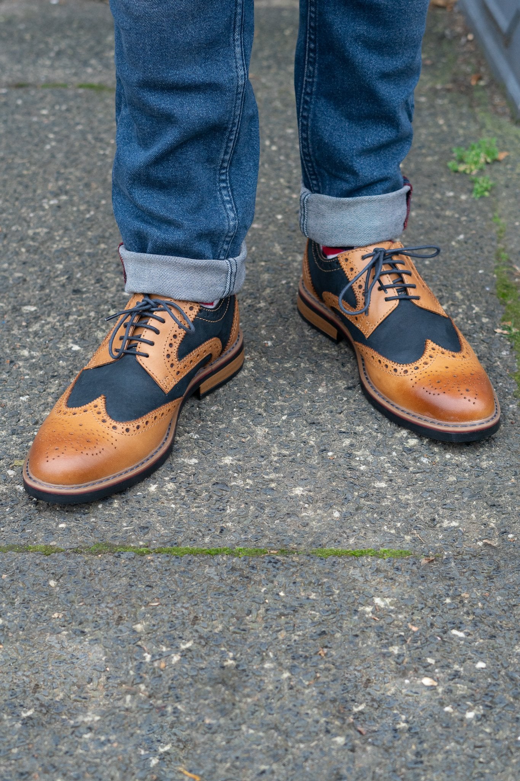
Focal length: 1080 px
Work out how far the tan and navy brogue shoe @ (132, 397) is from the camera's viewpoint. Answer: approximately 108.6cm
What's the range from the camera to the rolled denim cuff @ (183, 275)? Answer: approximately 109.8cm
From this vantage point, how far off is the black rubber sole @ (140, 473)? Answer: approximately 108.0cm
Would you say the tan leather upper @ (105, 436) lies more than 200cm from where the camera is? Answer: nope
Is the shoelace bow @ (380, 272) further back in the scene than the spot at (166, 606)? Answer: yep
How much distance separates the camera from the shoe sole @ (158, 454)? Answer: approximately 109.6cm
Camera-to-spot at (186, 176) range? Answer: approximately 104.4cm
